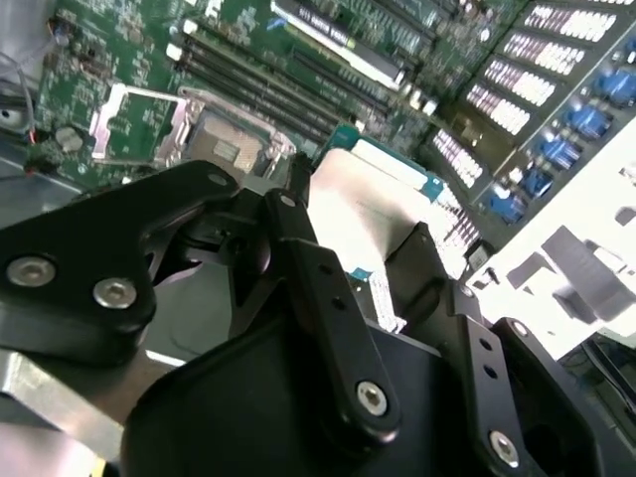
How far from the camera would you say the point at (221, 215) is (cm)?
10.4 centimeters
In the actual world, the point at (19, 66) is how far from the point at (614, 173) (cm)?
39.7 centimeters
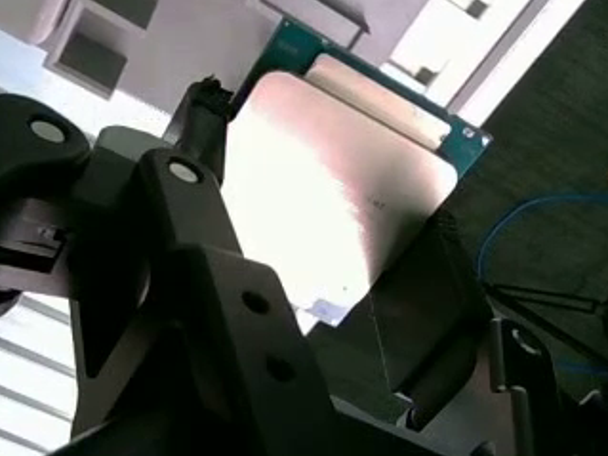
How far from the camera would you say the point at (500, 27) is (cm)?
37.1 centimeters
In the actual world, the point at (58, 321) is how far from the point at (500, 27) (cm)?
30.3 centimeters
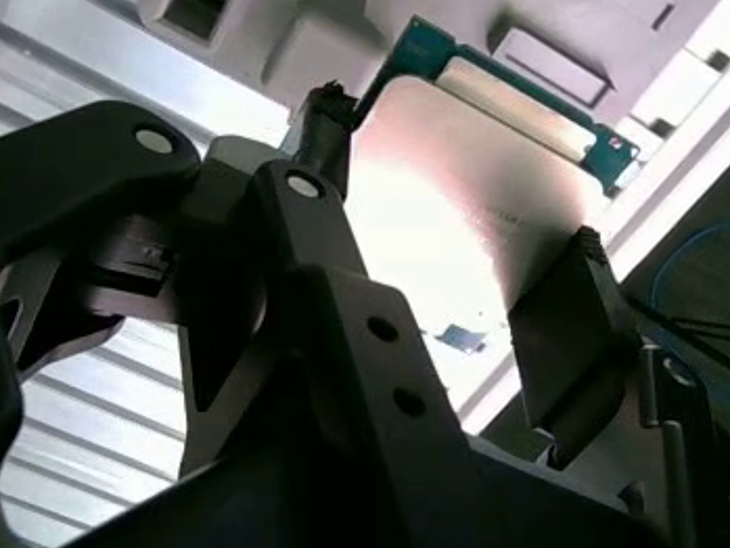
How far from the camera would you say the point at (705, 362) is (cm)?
156.0 centimeters
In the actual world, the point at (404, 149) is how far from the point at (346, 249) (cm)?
4.6 centimeters
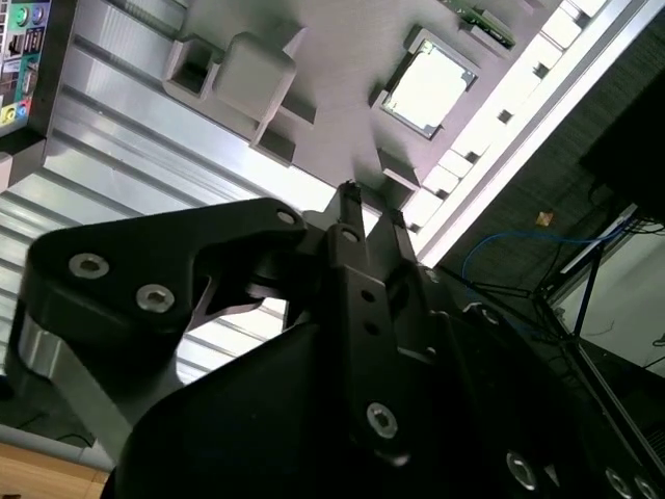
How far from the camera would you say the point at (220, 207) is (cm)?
10.4 centimeters
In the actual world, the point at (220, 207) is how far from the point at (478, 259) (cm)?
132.4 centimeters
